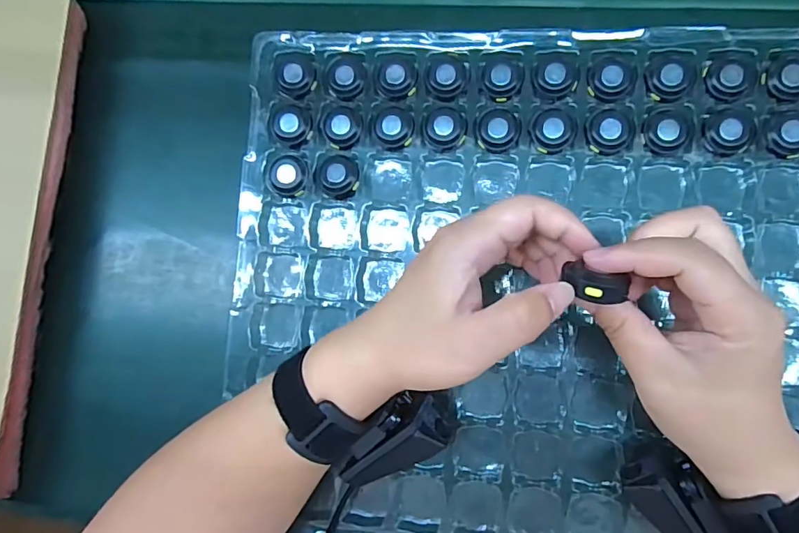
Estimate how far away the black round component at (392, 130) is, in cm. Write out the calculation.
Edge pixels: (371, 127), (414, 127)
Real span ≈ 3.1 cm
Span in pixels = 414 − 371 = 43 px
Focal length ≈ 470 px
Distance = focal length × real span / span in pixels = 470 × 3.1 / 43 = 33.9 cm
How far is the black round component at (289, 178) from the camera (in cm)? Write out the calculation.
Edge pixels: (287, 155), (287, 196)
Real span ≈ 3.0 cm
Span in pixels = 196 − 155 = 41 px
Distance = focal length × real span / span in pixels = 470 × 3.0 / 41 = 34.4 cm
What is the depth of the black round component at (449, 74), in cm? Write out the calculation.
Edge pixels: (446, 54), (446, 100)
Real span ≈ 3.2 cm
Span in pixels = 100 − 54 = 46 px
Distance = focal length × real span / span in pixels = 470 × 3.2 / 46 = 32.7 cm
